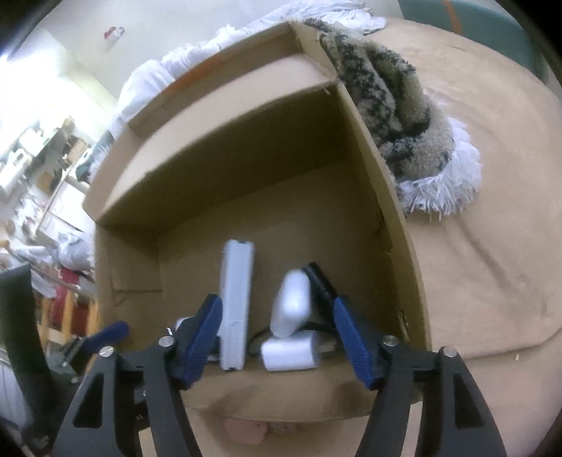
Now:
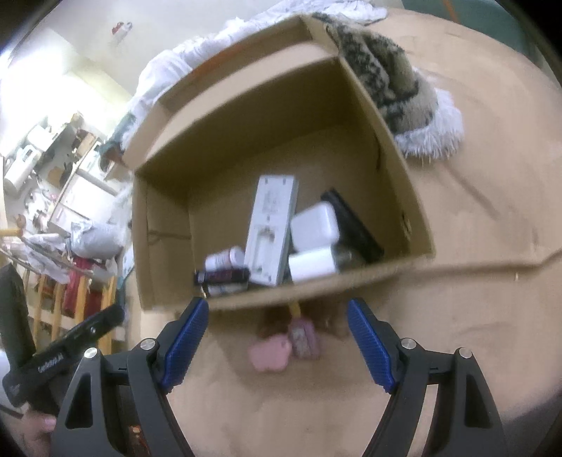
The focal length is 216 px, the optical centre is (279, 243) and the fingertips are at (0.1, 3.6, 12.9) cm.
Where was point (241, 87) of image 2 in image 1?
[215, 119]
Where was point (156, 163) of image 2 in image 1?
[118, 211]
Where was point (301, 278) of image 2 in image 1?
[276, 368]
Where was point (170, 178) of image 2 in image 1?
[136, 224]
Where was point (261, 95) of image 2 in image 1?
[238, 130]
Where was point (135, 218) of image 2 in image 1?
[98, 276]
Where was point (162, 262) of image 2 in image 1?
[130, 323]
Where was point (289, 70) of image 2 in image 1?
[271, 101]
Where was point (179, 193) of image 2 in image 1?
[148, 240]
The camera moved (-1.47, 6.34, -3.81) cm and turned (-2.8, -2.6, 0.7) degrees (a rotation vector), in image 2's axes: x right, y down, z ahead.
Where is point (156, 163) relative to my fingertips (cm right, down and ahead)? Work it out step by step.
Same point in image 1: (118, 211)
Lens distortion: too large to triangulate
Estimated depth: about 23.2 cm
Right of the camera: about -15.9 cm
Down from the camera: about -10.3 cm
Offset = (right, down, depth) - fingertips = (-15.9, -10.3, 23.2) - (0.1, 3.6, 12.9) = (-16.0, -13.9, 10.3) cm
Between the fingers? no
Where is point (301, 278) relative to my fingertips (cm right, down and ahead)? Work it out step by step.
Same point in image 1: (276, 368)
Lens distortion: too large to triangulate
Estimated depth: about 19.9 cm
Right of the camera = (x - centre x) * depth / focal length = (301 - 279) * 19.9 / 216 = 2.0 cm
Down from the camera = (y - centre y) * depth / focal length = (278 - 243) * 19.9 / 216 = 3.2 cm
Offset = (right, down, depth) - fingertips = (2.0, 3.2, 19.9) - (0.1, 3.6, 12.9) = (1.9, -0.4, 7.0) cm
Between the fingers? no
